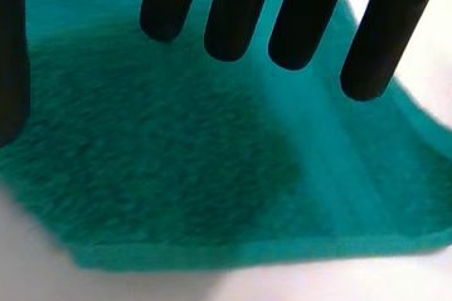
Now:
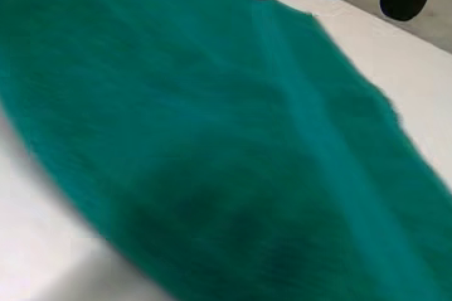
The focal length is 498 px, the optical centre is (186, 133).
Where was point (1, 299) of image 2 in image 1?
out of view
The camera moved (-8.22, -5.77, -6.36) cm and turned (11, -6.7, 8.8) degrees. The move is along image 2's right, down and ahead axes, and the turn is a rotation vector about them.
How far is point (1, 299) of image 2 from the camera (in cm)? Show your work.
Match in image 1: out of view, so can't triangulate
Estimated depth ≈ 18.9 cm
